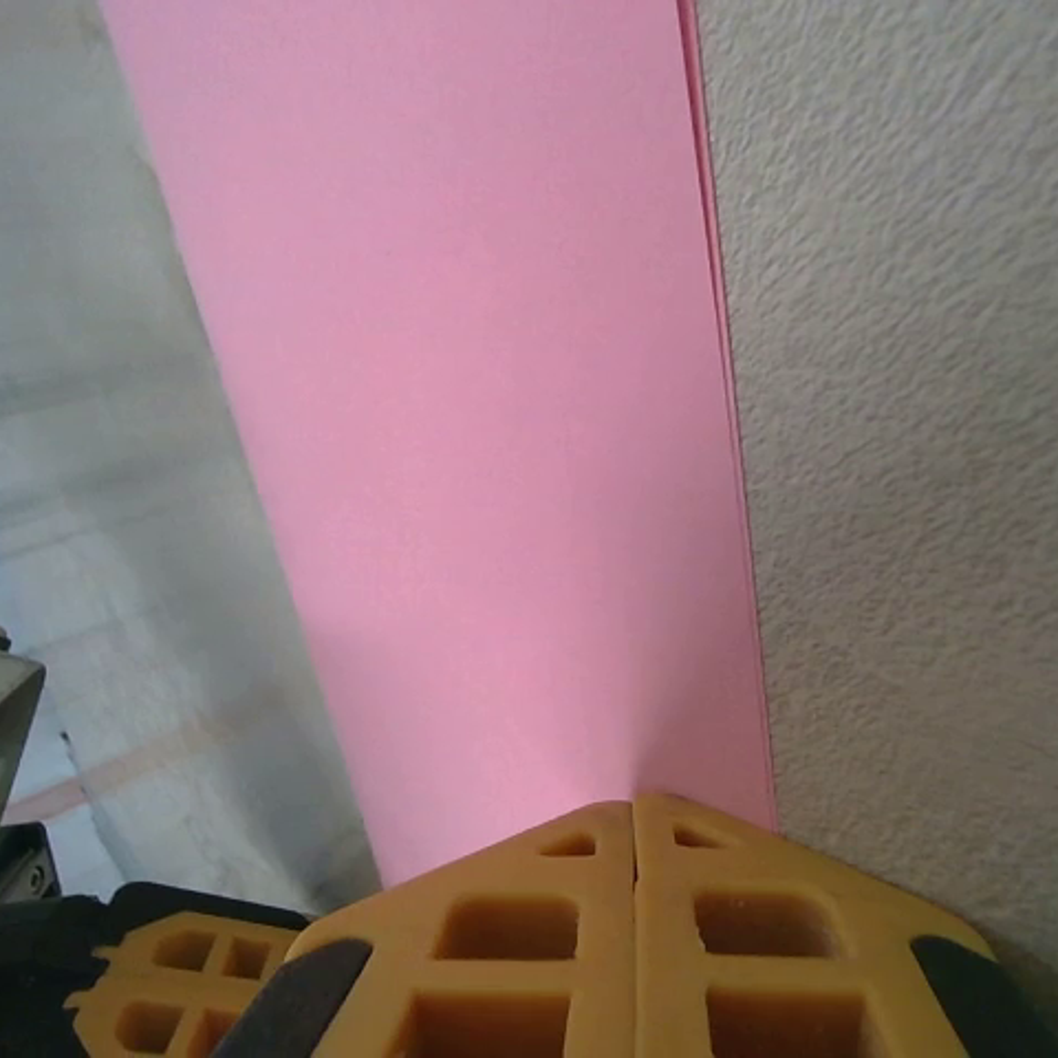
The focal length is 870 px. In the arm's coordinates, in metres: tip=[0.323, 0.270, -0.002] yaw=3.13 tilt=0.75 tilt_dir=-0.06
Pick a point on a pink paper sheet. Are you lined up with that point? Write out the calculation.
Pink paper sheet: at (437, 210)
Spot straight below the gripper: (647, 836)
Offset right in the picture ~ -0.026 m
Offset up in the picture ~ 0.063 m
Picture right, in the arm's axes = (cos(yaw), sin(yaw)) = (cos(3.13), sin(3.13)) = (-1.000, 0.012)
Picture up, in the arm's axes = (-sin(yaw), cos(yaw)) = (-0.012, -1.000)
Move = offset right * picture right + offset up * picture up = -0.026 * (-1.000, 0.012) + 0.063 * (-0.012, -1.000) = (0.025, -0.063) m
Target = tip + move = (0.323, 0.270) + (0.025, -0.063) = (0.348, 0.207) m
Distance to move = sqrt(0.025**2 + (-0.063)**2) = 0.068 m
Lined up (within 0.02 m)? 0.068 >= 0.02, so no
